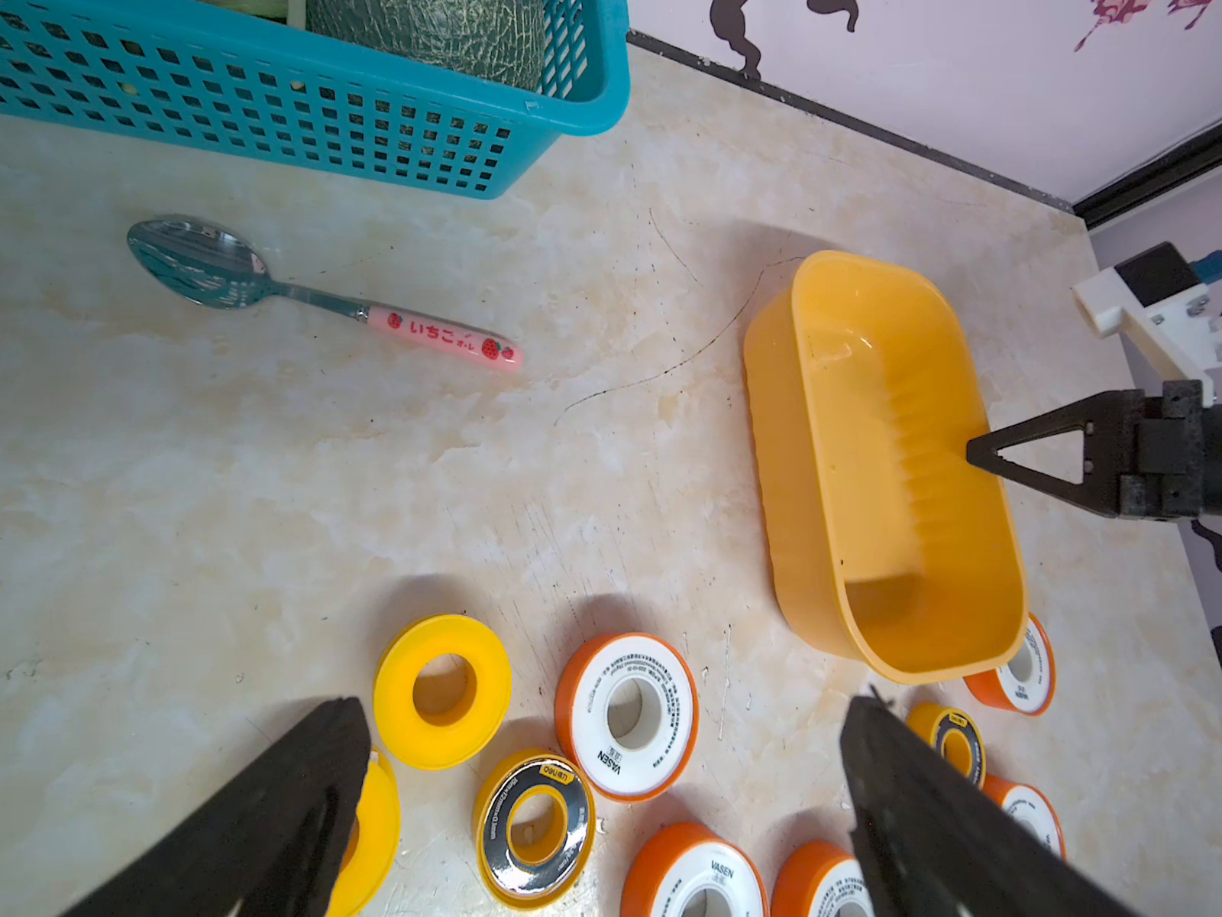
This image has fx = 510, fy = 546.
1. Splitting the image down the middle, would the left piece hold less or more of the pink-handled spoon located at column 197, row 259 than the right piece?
More
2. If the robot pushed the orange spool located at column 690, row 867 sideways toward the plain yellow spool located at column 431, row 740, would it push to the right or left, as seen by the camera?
Left
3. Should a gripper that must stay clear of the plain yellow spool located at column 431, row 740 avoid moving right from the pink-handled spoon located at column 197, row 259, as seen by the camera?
Yes
